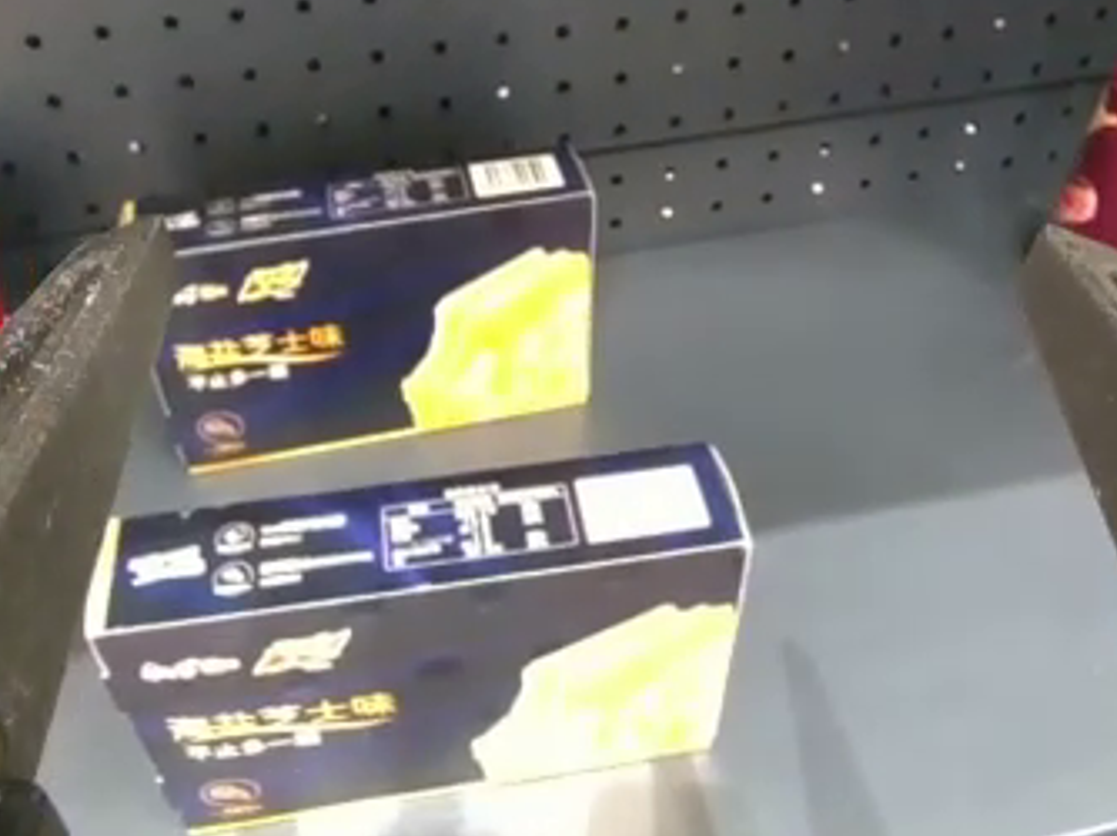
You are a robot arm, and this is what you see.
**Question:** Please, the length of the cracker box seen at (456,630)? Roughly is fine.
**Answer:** 16 centimeters

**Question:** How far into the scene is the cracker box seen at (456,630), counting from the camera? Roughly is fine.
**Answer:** 27 centimeters

